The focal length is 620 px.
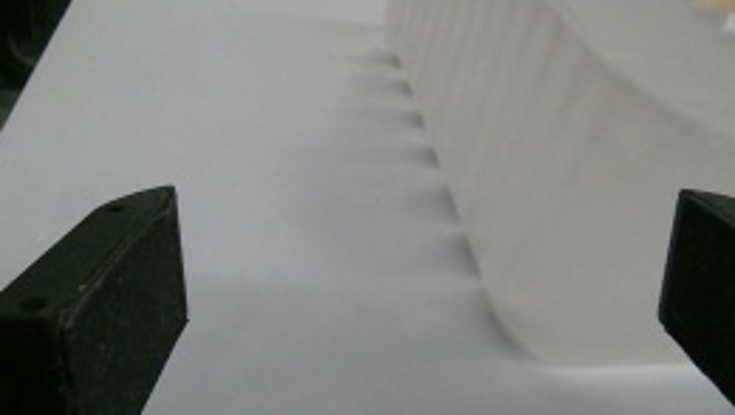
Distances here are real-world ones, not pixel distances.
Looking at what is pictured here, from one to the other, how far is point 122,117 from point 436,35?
122mm

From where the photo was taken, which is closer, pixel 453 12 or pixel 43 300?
pixel 43 300

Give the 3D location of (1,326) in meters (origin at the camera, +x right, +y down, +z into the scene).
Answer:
(-0.040, 0.013, 0.066)

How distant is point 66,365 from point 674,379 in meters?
0.181

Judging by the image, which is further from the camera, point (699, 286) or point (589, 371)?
point (589, 371)

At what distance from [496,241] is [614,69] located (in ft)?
0.230

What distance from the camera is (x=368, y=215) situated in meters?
0.216

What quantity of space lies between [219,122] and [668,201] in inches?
6.53

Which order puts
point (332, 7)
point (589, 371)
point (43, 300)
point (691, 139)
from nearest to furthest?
point (43, 300), point (691, 139), point (589, 371), point (332, 7)

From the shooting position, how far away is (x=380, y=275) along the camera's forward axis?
19.6 cm

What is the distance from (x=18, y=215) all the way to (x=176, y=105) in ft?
0.258

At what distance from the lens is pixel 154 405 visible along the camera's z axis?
14.8cm

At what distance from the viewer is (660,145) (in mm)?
122

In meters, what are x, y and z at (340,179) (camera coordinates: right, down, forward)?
(-0.010, -0.010, 0.228)

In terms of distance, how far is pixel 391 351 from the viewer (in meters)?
0.176

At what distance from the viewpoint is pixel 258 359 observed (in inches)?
6.49

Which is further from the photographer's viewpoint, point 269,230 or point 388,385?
point 269,230

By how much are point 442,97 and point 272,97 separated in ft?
0.246

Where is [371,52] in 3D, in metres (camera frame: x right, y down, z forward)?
(0.002, -0.077, 0.305)

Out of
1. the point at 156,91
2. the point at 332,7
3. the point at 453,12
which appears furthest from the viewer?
the point at 332,7

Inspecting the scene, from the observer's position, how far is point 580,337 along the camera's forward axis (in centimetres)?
17.1

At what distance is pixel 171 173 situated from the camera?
0.698ft

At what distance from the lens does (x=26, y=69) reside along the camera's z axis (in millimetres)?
1237
